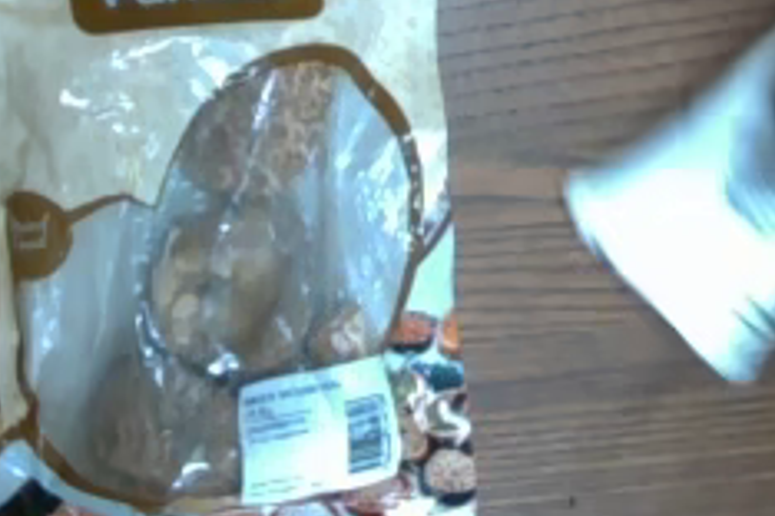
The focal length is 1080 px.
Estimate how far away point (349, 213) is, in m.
0.319
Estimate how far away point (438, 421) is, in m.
0.331
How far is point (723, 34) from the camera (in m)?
0.361
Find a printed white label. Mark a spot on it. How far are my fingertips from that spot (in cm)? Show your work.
Where the fingertips would meet: pixel (405, 512), depth ≈ 9.5 cm
Printed white label: pixel (319, 415), depth ≈ 31.5 cm
Forward = object depth − fingertip depth = 31.5 − 9.5 = 22.0 cm
Right of the fingertips ≈ -2.7 cm
Down from the fingertips ≈ 4.9 cm
Total distance = √(forward² + right² + down²) = √(22.0² + (-2.7)² + 4.9²) = 22.7 cm
